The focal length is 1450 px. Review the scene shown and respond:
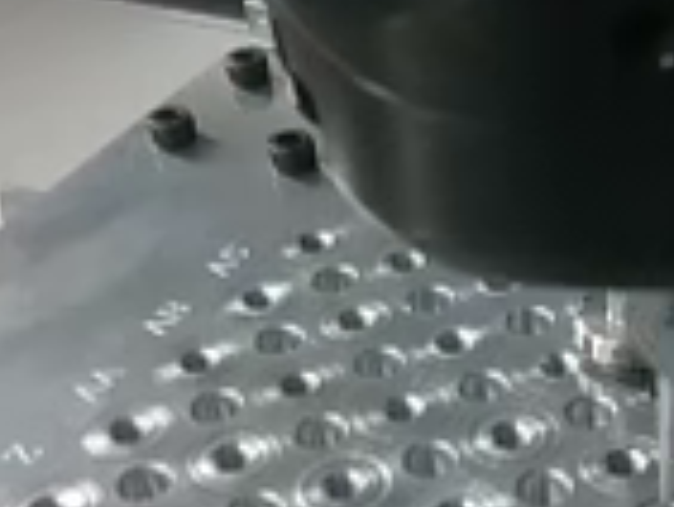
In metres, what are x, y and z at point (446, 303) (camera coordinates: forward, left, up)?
(0.270, -0.020, -0.009)

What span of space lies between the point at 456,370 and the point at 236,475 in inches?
1.65

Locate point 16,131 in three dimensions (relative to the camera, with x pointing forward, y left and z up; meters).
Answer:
(1.845, 0.369, 0.140)

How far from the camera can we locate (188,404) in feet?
0.833

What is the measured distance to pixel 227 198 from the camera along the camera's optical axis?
1.011 feet

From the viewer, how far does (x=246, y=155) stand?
1.057 ft

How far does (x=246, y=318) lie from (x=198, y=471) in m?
0.041

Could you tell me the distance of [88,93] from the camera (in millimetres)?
1909

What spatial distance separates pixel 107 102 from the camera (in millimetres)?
1880

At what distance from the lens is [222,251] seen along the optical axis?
29.2 cm

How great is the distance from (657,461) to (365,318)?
0.067m

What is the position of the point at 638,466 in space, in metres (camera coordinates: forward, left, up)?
(0.227, -0.047, -0.034)

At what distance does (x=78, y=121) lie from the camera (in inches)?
72.82

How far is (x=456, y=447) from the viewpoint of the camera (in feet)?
0.770

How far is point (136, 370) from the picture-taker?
264 millimetres
